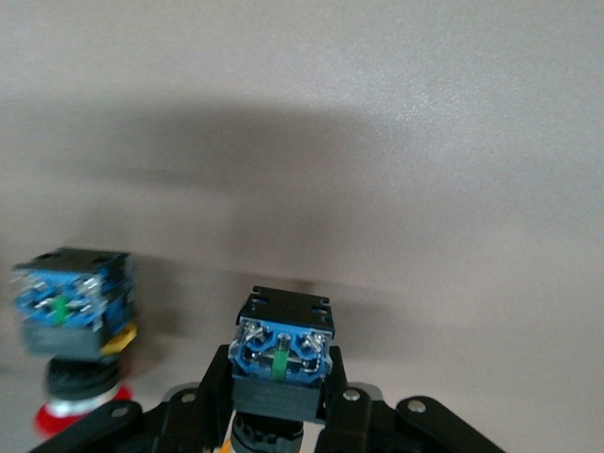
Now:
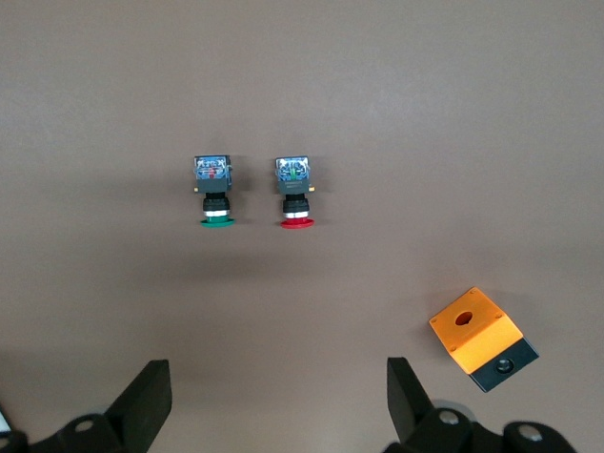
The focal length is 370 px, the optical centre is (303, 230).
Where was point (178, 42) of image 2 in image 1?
out of view
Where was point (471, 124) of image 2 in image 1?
[525, 237]
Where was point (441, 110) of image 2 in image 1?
[460, 194]
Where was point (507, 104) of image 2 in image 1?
out of view
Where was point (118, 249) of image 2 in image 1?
out of view
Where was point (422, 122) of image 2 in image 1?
[409, 217]
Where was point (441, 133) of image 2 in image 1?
[451, 247]
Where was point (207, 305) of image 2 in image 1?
out of view
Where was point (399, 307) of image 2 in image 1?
out of view
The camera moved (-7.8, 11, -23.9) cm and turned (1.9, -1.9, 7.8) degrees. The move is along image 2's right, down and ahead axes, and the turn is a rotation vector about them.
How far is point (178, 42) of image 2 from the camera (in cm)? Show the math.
Match in image 1: out of view, so can't triangulate
Estimated depth ≈ 38.3 cm
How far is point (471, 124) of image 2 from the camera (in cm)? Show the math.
Match in image 1: (525, 237)
Lens distortion: small
Corrected for the turn = (525, 237) rotated by (-1.9, 1.9, -7.8) degrees = (542, 218)
Disparity in y = 218 - 124 = 94 px
Pixels from centre = 218 - 230 = -12 px
Depth = (focal length * move down - pixels from centre * move ahead) / disparity = (370 * 11 - (-12) * (-23.9)) / 94 = (4070 - 286.8) / 94 = 3783.2 / 94 = 40.2 cm
